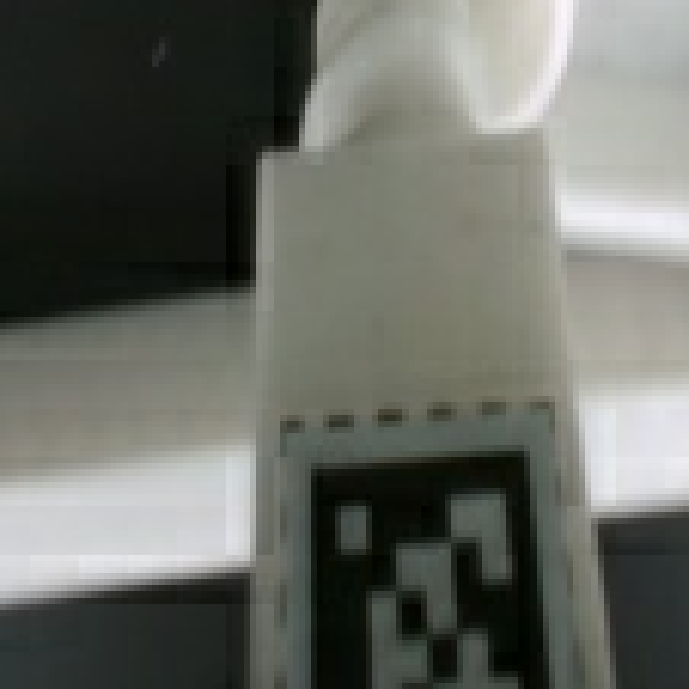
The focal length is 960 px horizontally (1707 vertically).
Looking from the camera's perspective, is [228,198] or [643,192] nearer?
[643,192]

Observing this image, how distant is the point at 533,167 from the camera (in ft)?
0.303

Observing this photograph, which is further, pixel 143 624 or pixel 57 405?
pixel 143 624

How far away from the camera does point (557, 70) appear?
0.568 feet

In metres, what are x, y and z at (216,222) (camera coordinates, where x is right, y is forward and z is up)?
(-0.029, 0.221, 0.016)

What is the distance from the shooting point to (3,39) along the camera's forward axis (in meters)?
0.205

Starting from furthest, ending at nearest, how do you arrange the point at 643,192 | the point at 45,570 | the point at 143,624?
the point at 143,624, the point at 45,570, the point at 643,192

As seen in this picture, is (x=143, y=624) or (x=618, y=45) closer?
(x=618, y=45)

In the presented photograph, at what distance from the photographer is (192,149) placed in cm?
21.4

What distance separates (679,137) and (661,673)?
4.63 inches

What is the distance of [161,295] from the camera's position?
0.753ft

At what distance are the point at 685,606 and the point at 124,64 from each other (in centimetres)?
17.1

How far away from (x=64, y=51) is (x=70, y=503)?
0.178 ft

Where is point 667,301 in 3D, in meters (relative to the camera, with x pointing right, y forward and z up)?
(0.070, 0.206, 0.005)

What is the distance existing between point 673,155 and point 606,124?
0.014 meters

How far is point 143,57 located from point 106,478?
51 mm

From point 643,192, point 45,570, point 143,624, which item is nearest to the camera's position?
point 643,192

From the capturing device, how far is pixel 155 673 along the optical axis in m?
0.282

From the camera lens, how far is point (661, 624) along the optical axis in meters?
0.269

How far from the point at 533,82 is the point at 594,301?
0.047m

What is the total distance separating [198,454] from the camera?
207mm

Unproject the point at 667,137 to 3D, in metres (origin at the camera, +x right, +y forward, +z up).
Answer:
(0.065, 0.192, 0.024)

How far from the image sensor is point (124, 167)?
0.709 feet
